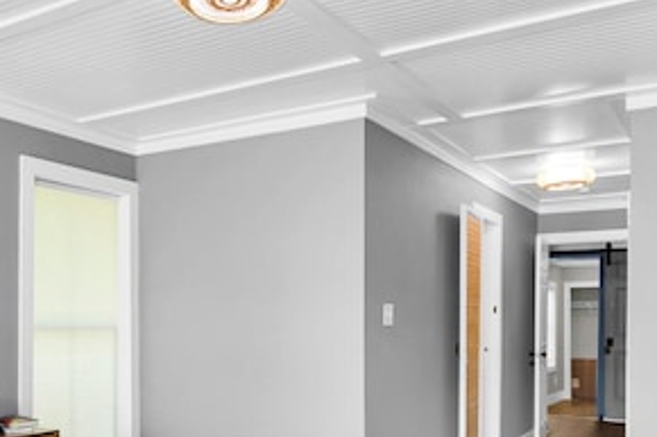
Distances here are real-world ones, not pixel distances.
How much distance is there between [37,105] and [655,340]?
143 inches

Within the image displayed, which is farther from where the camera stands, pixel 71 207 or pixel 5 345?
pixel 71 207

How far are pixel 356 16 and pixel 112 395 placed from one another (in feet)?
9.83

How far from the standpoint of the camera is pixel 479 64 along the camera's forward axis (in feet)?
12.7

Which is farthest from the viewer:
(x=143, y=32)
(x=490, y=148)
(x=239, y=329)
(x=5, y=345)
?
(x=490, y=148)

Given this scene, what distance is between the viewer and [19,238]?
408 centimetres

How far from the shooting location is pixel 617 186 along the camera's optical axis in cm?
737

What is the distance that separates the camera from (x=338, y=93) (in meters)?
4.25

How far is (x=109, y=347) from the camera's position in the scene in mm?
4854

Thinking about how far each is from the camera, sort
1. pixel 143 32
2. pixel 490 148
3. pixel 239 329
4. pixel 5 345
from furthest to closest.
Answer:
1. pixel 490 148
2. pixel 239 329
3. pixel 5 345
4. pixel 143 32

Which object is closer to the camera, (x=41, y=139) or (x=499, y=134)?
(x=41, y=139)

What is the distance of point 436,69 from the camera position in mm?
3916

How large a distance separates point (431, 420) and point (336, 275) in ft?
4.91

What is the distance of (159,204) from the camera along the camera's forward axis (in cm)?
498

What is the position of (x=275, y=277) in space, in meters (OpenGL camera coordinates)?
(-0.33, -0.36, -4.57)

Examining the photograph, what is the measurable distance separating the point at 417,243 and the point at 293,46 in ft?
6.82

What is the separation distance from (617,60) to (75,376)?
3474 millimetres

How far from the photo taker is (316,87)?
13.5 ft

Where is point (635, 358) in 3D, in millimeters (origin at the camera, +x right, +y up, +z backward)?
(1629, -786, -4424)

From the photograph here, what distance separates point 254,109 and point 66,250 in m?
1.49

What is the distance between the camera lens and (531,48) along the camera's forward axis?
3.70 meters

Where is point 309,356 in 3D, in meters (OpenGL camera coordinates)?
(-0.12, -0.82, -4.42)
